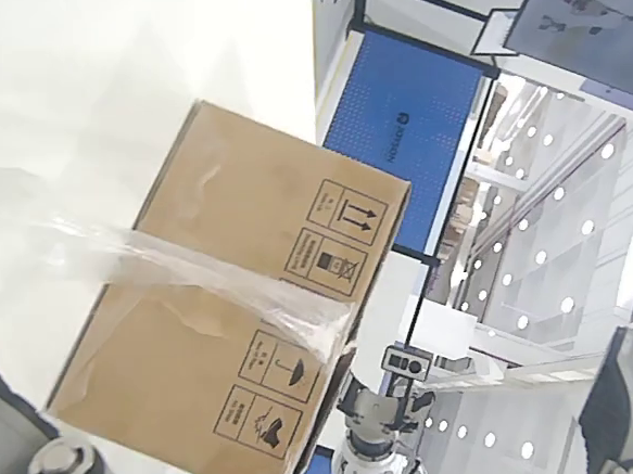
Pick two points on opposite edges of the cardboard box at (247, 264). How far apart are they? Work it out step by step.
Actual size: about 22.8 cm
Edge pixels: (167, 461), (298, 140)
Size in pixels = sqrt((298 - 167)^2 + (461 - 140)^2) = 347 px
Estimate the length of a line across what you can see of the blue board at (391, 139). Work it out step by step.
Actual size: about 93.2 cm
Edge pixels: (333, 120), (456, 161)
Size in pixels = sqrt((456 - 333)^2 + (161 - 120)^2) = 130 px
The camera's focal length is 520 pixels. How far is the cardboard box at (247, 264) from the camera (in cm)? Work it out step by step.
Depth = focal length * actual size / size in pixels = 520 * 22.8 / 347 = 34.2 cm
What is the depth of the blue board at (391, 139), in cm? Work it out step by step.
Depth = focal length * actual size / size in pixels = 520 * 93.2 / 130 = 372.8 cm
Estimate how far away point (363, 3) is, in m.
3.558
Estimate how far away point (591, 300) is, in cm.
566.7
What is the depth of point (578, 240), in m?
6.003
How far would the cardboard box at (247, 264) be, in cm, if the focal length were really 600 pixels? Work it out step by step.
Depth = focal length * actual size / size in pixels = 600 * 22.8 / 347 = 39.4 cm
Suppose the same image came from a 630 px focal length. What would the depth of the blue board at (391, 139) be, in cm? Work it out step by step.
Depth = focal length * actual size / size in pixels = 630 * 93.2 / 130 = 451.7 cm
